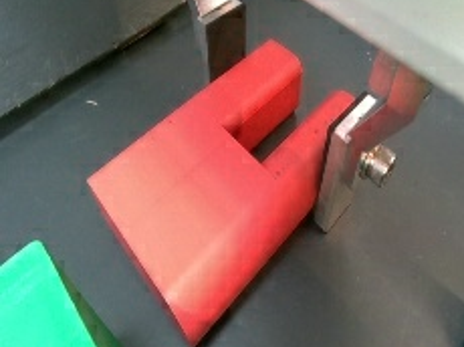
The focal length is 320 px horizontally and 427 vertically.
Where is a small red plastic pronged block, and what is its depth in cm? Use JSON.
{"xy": [188, 202], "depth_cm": 11.1}
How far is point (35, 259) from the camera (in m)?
0.072
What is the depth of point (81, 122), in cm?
16.8
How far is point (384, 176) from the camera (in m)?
0.115
